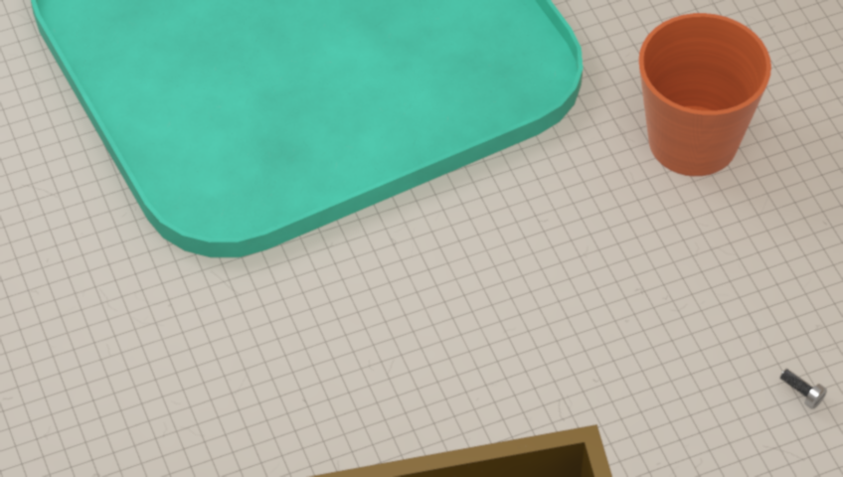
what is distance of the cup @ <704, 80> to the camera
Use m.
Roughly 1.54 m
Based on this photo, what's the distance between the cup @ <704, 80> and the bolt @ <804, 389>? Use m.
Roughly 0.23 m
Depth reading at point <11, 163>? Use m.
Roughly 1.53 m
In this picture, how far from the camera is the bolt @ <804, 389>? Use m.
Roughly 1.42 m
